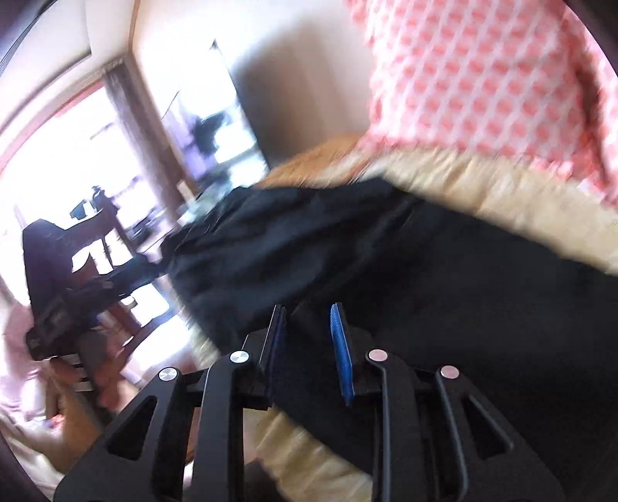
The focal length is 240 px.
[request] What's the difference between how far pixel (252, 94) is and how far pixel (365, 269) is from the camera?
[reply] About 670 mm.
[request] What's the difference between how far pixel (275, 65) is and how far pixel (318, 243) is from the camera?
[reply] About 433 mm.
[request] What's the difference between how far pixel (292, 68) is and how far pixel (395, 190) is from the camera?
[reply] About 380 mm.
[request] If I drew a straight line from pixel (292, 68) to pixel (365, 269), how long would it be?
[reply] About 795 mm.
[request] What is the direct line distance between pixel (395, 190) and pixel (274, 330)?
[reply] About 229 mm.
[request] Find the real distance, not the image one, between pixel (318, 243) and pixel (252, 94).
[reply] About 953 mm.
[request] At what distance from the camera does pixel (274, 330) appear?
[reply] About 93 mm.
